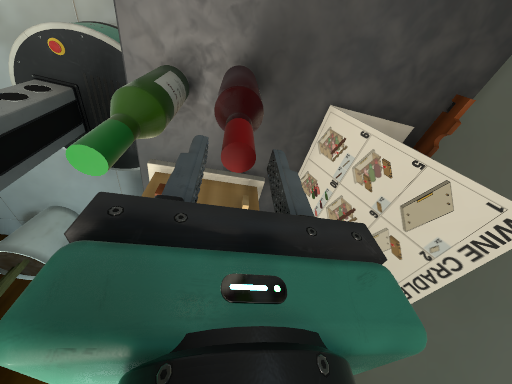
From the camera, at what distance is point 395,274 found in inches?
12.92

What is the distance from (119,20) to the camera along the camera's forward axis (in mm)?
277

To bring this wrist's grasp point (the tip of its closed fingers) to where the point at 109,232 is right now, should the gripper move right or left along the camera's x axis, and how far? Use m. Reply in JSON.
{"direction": "left", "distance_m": 0.031}

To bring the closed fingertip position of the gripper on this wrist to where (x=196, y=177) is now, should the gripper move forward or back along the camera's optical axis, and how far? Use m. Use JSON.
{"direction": "back", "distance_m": 0.051}

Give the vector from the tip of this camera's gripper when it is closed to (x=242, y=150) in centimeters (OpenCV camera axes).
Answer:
(0.3, 0.0, -1.0)

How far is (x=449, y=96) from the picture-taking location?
370mm

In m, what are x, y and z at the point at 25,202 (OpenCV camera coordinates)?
(-1.666, 0.076, 1.434)

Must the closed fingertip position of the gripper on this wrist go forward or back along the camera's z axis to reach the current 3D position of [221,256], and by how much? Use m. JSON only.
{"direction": "back", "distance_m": 0.099}

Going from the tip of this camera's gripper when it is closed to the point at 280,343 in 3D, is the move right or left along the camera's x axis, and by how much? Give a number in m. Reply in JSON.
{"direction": "right", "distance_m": 0.019}

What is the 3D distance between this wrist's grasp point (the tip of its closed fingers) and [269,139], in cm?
25.9

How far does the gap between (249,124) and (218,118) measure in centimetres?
5.4

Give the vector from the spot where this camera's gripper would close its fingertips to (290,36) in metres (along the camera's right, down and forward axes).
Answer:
(0.065, -0.203, 0.138)

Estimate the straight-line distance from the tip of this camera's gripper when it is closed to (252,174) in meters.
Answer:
0.299

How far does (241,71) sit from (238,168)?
189mm

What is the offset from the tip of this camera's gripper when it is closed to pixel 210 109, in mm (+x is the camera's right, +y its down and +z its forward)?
(-69, -119, 199)

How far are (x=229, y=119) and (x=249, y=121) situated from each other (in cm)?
1.9

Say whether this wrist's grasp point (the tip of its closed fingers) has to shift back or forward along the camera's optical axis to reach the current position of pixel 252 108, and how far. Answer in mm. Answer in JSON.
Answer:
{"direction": "forward", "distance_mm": 45}

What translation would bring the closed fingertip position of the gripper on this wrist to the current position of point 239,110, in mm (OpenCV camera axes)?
(-3, -50, 35)

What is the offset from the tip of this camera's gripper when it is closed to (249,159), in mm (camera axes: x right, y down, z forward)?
(8, 6, -5)

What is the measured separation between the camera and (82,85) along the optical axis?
0.747 m
